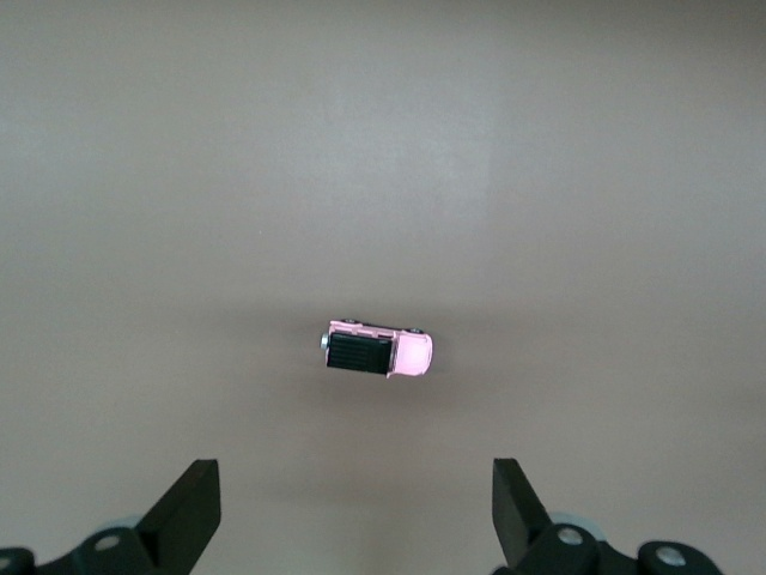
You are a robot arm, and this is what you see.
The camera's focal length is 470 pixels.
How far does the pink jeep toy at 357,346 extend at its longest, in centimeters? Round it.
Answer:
13 cm.
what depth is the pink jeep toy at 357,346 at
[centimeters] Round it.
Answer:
53 cm.
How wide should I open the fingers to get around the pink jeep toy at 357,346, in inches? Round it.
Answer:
2 in.
